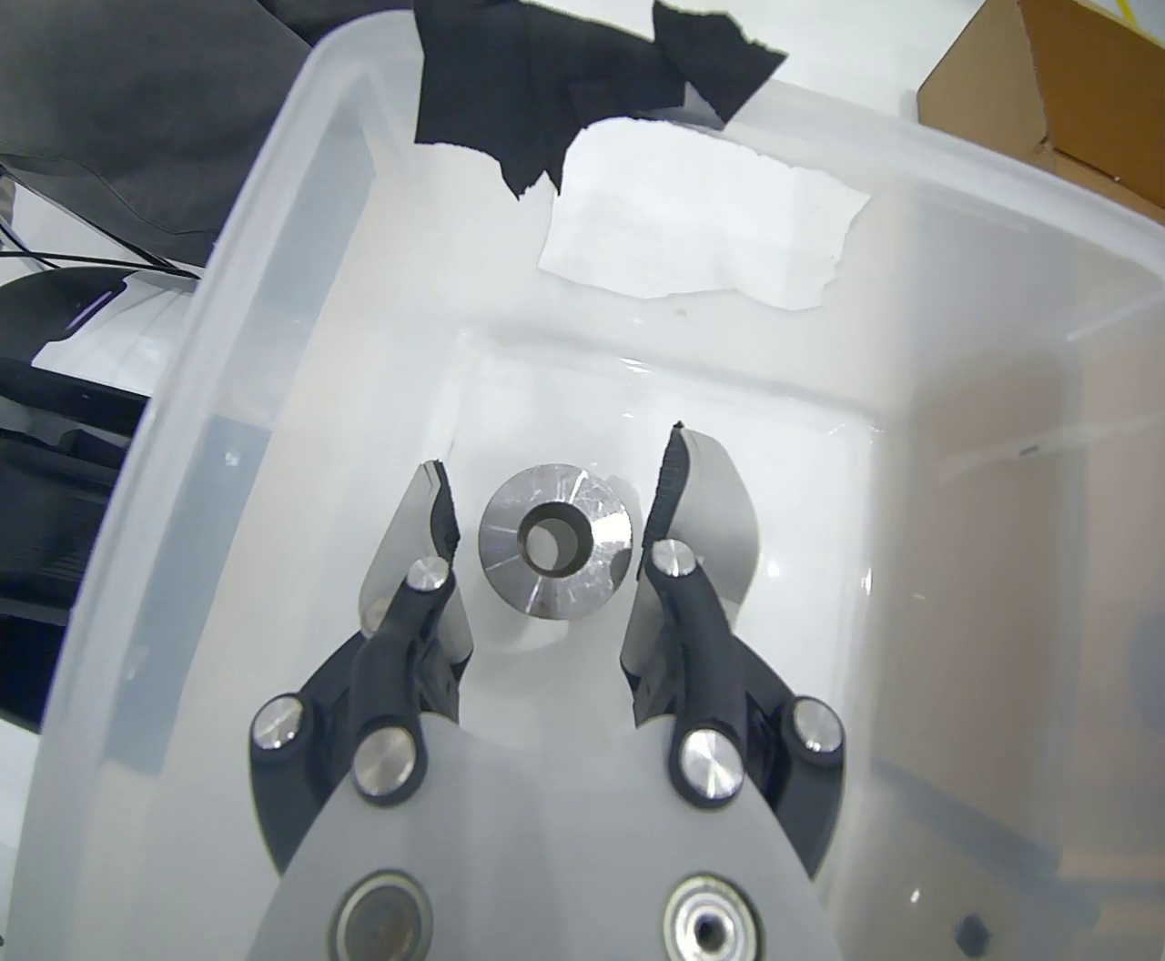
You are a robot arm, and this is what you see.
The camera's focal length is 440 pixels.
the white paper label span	7.0 centimeters.
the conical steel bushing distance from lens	10.5 centimeters.
